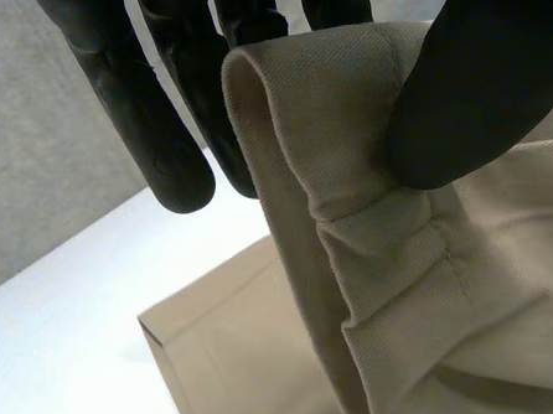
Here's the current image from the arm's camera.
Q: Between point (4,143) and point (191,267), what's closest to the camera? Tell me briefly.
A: Point (191,267) is closest.
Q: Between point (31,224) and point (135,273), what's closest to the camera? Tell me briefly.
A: Point (135,273) is closest.
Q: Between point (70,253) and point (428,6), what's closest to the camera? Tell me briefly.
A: Point (70,253) is closest.
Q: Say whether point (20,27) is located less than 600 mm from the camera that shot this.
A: nope
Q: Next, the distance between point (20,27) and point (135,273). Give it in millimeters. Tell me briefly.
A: approx 389 mm
